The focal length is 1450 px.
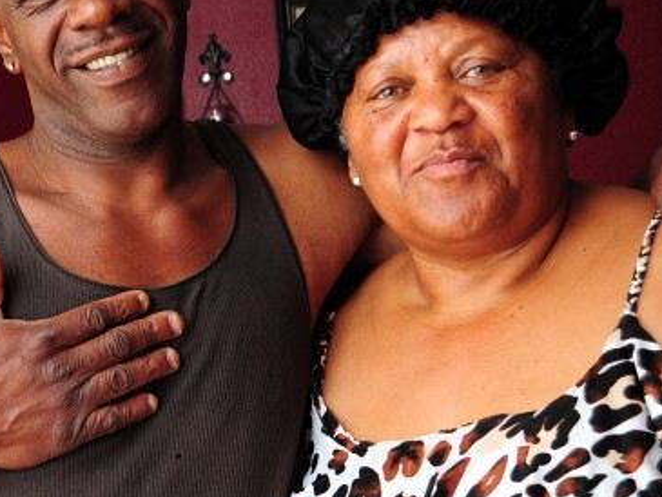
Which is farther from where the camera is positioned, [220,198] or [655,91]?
[655,91]

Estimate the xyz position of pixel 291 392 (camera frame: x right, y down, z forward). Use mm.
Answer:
(-41, 148, 1483)

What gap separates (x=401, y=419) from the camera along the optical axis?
1400mm

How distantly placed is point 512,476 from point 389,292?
1.17 feet

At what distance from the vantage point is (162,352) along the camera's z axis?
140 centimetres

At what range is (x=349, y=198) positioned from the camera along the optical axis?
1614 millimetres

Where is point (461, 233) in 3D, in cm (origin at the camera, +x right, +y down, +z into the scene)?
(12, -1, 139)

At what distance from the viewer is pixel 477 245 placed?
1415 mm

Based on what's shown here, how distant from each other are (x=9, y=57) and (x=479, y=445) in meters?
0.67

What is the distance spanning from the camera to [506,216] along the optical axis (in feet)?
4.59

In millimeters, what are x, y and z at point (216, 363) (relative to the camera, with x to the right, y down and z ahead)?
(-113, 114, 1438)

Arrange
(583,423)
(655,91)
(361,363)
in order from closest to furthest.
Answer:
1. (583,423)
2. (361,363)
3. (655,91)

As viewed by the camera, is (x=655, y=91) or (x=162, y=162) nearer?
(x=162, y=162)

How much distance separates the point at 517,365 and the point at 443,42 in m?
0.31

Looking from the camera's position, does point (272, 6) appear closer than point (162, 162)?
No

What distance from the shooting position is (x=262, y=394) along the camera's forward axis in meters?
1.45

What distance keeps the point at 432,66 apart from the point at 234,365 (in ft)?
1.14

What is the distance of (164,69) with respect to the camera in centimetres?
152

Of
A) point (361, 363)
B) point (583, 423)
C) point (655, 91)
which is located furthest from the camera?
point (655, 91)

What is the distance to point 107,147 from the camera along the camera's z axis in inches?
59.8

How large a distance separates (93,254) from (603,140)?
2.84 meters

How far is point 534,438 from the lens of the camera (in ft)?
4.19

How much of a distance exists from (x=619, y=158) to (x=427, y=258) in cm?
274
